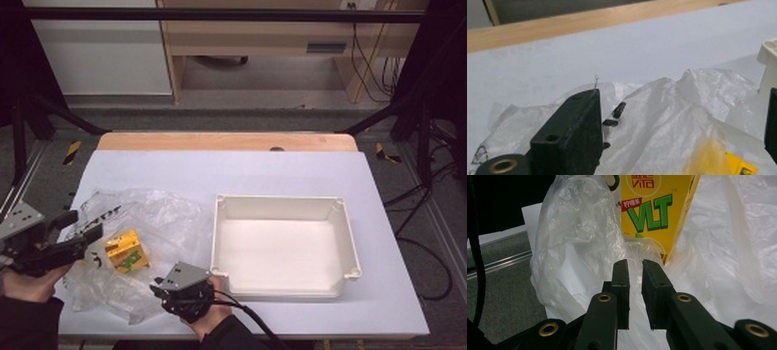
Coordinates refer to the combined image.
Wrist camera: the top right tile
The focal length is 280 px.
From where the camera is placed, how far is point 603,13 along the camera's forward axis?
0.555 meters

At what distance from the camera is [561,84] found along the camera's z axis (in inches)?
15.15

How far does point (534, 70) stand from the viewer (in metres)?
0.407

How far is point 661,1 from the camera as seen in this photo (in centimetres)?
59.6

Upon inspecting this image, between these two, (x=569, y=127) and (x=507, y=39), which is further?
(x=507, y=39)

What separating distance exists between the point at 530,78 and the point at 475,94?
0.220ft

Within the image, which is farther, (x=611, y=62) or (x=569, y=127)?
(x=611, y=62)

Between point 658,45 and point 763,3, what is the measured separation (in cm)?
29.5

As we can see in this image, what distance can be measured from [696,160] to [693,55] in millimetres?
282

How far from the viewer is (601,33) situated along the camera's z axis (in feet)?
1.568

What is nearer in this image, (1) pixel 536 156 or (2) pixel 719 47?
(1) pixel 536 156

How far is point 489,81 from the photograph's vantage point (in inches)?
15.31

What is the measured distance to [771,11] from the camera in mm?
549

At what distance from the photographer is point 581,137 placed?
0.260ft

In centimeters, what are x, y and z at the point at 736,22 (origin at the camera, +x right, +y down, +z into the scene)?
(21.6, -12.4, 51.0)

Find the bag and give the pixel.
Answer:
[660,131]

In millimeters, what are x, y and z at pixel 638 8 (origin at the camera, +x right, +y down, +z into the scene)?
(34, -161, 572)

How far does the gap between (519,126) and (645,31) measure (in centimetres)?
28.9
